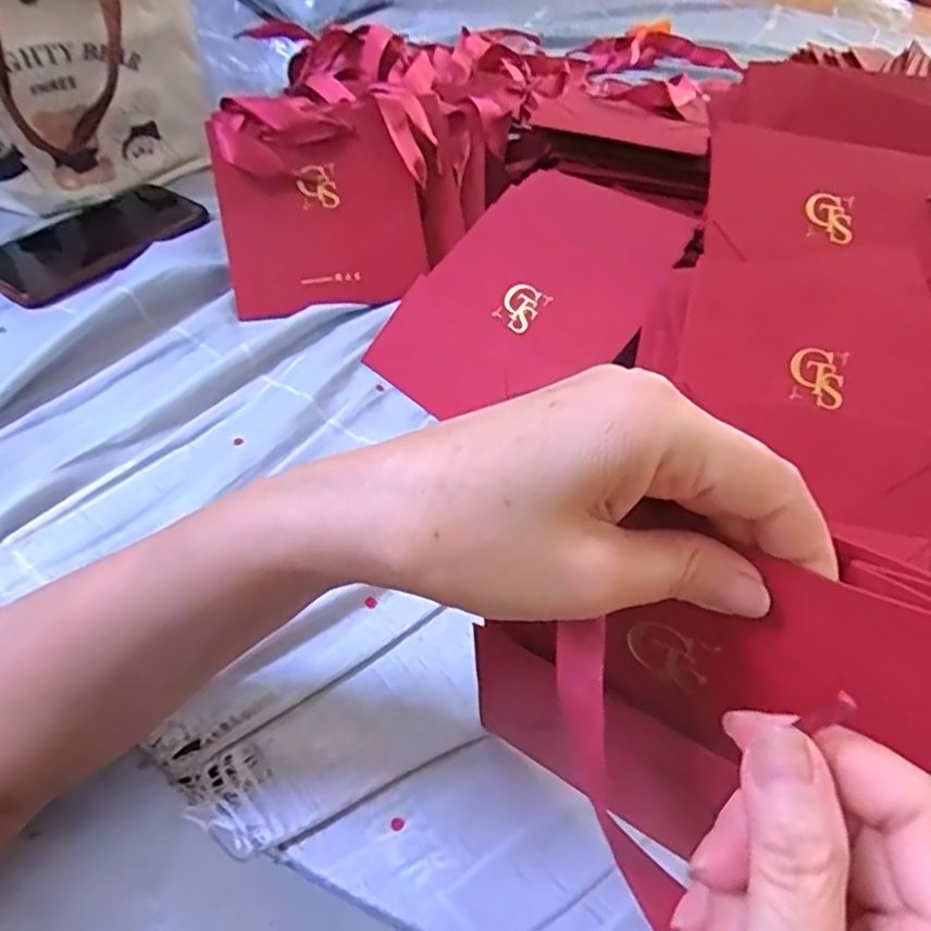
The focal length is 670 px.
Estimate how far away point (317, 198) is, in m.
0.464
